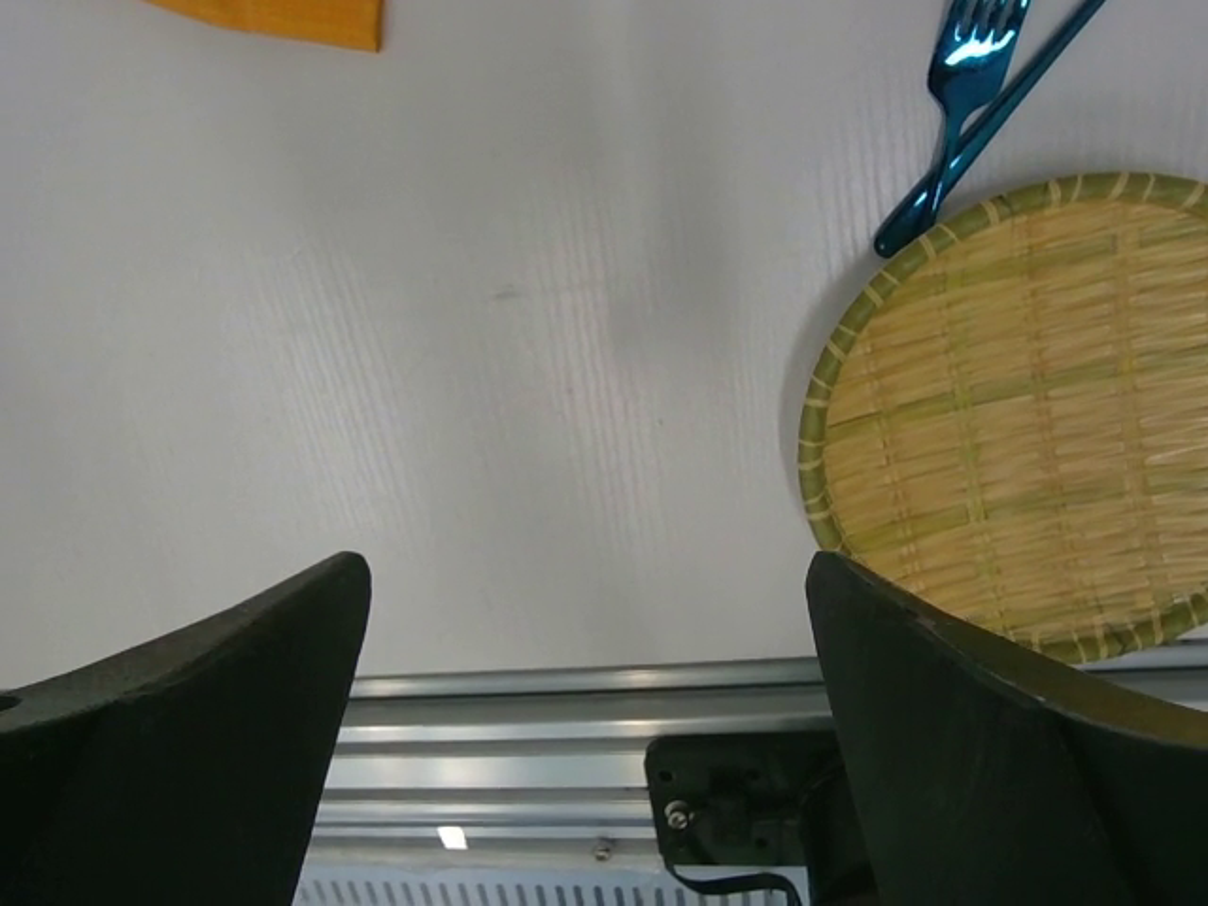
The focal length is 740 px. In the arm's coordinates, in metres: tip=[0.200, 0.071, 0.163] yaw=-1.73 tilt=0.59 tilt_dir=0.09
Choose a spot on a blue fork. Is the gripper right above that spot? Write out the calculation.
Blue fork: at (974, 48)
Going straight down, the gripper lands at: (654, 397)
Gap right in the picture: about 0.100 m
Gap up in the picture: about 0.121 m
Picture right, in the arm's axes = (cos(yaw), sin(yaw)) = (cos(-1.73), sin(-1.73)) = (-0.159, -0.987)
Picture up, in the arm's axes = (-sin(yaw), cos(yaw)) = (0.987, -0.159)
Move = gap right * picture right + gap up * picture up = 0.100 * (-0.159, -0.987) + 0.121 * (0.987, -0.159) = (0.104, -0.118) m
Target = tip + move = (0.200, 0.071) + (0.104, -0.118) = (0.304, -0.047) m
Distance to move = sqrt(0.104^2 + (-0.118)^2) = 0.157 m
Lined up (within 0.02 m)? 0.157 >= 0.02, so no
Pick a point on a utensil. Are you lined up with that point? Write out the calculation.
Utensil: at (903, 225)
Going straight down, the gripper lands at: (654, 397)
Gap right in the picture: about 0.086 m
Gap up in the picture: about 0.066 m
Picture right, in the arm's axes = (cos(yaw), sin(yaw)) = (cos(-1.73), sin(-1.73)) = (-0.159, -0.987)
Picture up, in the arm's axes = (-sin(yaw), cos(yaw)) = (0.987, -0.159)
Move = gap right * picture right + gap up * picture up = 0.086 * (-0.159, -0.987) + 0.066 * (0.987, -0.159) = (0.051, -0.095) m
Target = tip + move = (0.200, 0.071) + (0.051, -0.095) = (0.251, -0.024) m
Distance to move = sqrt(0.051^2 + (-0.095)^2) = 0.108 m
Lined up (within 0.02 m)? 0.108 >= 0.02, so no
